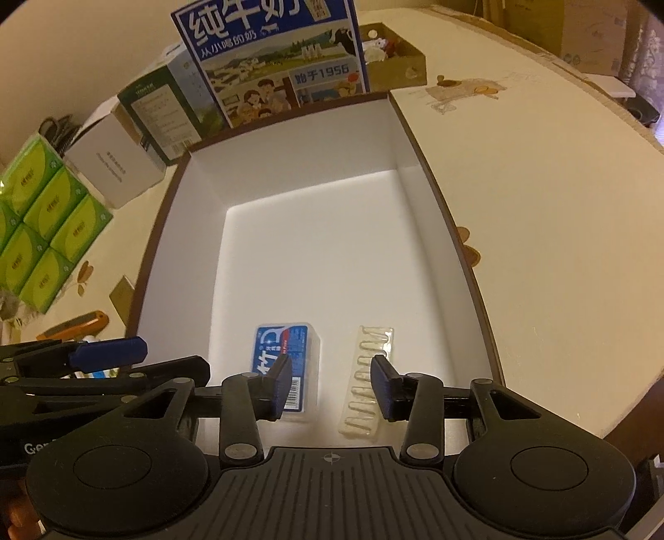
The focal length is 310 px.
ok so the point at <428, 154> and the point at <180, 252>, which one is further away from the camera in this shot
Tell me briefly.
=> I think the point at <428, 154>.
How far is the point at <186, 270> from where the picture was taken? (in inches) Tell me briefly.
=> That's 11.8 inches.
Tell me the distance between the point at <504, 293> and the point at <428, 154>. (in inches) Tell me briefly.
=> About 8.9 inches apart.
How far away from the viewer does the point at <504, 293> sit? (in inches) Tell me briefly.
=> That's 10.9 inches.
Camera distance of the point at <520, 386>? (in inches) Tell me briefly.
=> Estimated at 9.0 inches.
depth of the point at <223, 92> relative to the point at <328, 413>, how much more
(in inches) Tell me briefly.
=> Estimated 4.3 inches.
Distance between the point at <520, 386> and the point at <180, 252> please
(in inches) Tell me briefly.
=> approx 13.8 inches
